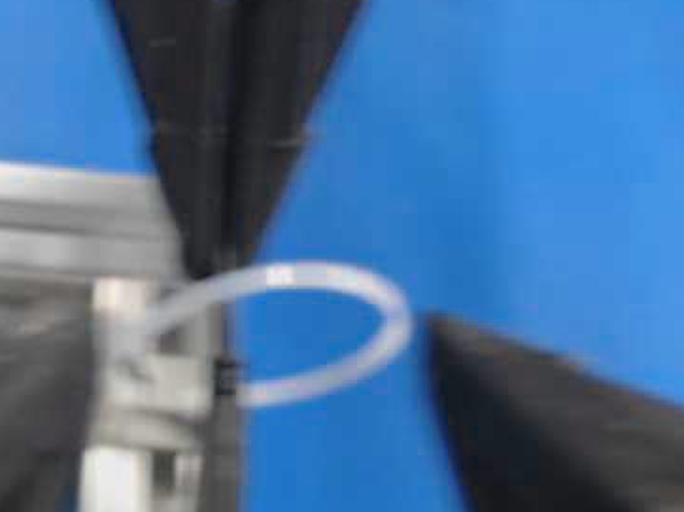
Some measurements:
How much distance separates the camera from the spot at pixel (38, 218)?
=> About 259 millimetres
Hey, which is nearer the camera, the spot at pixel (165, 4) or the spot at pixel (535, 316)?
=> The spot at pixel (165, 4)
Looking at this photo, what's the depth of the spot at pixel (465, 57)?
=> About 357 millimetres
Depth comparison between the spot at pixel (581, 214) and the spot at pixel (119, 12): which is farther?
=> The spot at pixel (581, 214)
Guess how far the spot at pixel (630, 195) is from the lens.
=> About 341 millimetres
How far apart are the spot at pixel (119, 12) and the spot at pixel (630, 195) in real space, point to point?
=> About 186 millimetres
